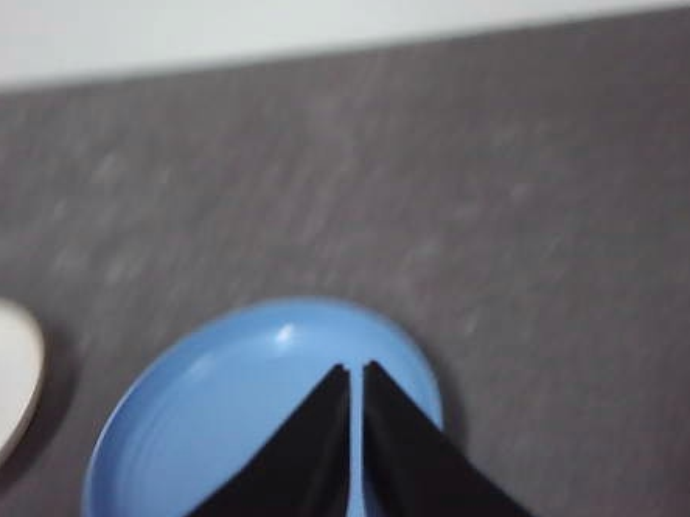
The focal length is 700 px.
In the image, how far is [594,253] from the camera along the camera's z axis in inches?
18.31

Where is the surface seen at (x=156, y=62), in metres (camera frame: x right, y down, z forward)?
(-0.229, -0.238, 0.841)

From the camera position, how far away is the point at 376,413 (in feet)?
0.334

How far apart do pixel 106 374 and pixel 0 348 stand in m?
0.082

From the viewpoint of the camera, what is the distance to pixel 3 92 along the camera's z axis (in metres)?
0.904

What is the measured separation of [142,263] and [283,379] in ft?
0.640

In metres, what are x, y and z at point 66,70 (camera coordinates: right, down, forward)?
(-0.351, -0.237, 0.876)

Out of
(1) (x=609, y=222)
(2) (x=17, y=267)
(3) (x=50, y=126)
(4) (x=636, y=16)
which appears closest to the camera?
(1) (x=609, y=222)

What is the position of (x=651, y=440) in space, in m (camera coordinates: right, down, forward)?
(0.157, 0.093, 0.366)

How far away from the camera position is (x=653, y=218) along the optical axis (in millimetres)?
476

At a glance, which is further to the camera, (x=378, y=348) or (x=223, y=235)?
(x=223, y=235)

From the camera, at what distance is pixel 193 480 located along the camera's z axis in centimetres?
40.4

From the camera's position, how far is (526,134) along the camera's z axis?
577 mm

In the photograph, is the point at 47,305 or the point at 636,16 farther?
the point at 636,16

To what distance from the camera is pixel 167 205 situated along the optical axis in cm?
62.2

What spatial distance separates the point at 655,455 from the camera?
1.178 ft

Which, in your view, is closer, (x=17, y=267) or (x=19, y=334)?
(x=19, y=334)

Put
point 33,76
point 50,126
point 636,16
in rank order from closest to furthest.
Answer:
point 636,16, point 50,126, point 33,76

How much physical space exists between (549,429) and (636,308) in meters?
0.101

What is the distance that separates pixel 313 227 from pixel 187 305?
0.113m

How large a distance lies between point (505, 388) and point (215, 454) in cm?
17.2

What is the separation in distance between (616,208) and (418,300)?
15.6 cm

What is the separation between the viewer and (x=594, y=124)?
22.25 inches
